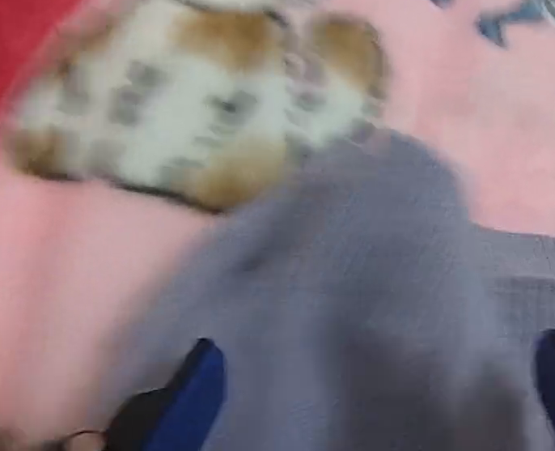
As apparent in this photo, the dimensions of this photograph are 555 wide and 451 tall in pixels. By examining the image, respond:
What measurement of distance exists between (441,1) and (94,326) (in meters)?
0.288

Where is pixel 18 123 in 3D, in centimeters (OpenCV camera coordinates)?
(-12.6, -4.6, 21.2)

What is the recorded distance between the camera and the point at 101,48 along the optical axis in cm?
23.6

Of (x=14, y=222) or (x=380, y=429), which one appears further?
(x=14, y=222)

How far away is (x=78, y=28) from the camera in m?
0.239

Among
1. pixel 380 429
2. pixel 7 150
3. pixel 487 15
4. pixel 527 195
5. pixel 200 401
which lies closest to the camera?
pixel 200 401

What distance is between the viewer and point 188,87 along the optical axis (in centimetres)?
23.1

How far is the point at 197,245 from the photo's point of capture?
196mm

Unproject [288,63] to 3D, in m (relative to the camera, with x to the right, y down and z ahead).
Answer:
(0.004, -0.083, 0.249)

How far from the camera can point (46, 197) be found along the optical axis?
199 millimetres

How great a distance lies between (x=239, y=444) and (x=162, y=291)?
0.074 m

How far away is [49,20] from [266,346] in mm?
214

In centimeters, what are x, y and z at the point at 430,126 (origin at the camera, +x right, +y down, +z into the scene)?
(7.9, -5.2, 25.1)

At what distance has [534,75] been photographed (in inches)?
11.44

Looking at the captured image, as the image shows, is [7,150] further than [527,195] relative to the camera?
No

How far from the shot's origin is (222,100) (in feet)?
0.755

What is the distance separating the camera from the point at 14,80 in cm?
22.1

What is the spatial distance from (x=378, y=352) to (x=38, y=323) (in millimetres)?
128

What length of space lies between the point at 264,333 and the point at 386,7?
0.228m

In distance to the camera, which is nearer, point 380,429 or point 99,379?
point 380,429

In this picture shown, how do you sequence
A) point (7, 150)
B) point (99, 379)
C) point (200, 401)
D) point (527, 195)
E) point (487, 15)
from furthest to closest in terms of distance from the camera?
1. point (487, 15)
2. point (527, 195)
3. point (7, 150)
4. point (99, 379)
5. point (200, 401)

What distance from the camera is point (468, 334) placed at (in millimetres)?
137
